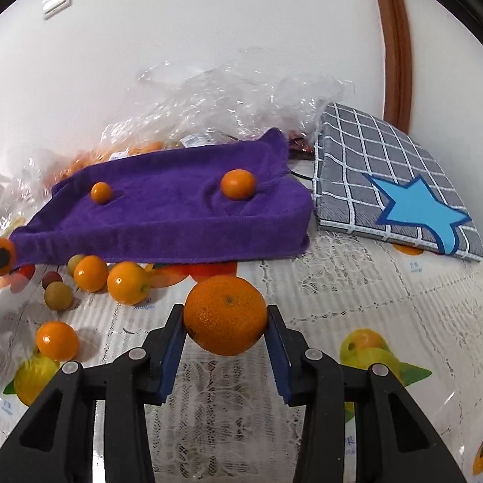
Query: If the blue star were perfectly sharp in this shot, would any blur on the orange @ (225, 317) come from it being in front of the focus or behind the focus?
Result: in front of the focus
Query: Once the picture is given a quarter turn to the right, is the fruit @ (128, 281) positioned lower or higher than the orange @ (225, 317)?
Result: higher
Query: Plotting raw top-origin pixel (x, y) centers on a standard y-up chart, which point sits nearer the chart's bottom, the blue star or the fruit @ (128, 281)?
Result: the blue star
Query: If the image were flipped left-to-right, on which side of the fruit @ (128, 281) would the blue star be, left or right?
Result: left
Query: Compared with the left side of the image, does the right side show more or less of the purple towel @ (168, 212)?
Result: less
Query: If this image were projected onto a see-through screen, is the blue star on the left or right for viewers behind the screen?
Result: left
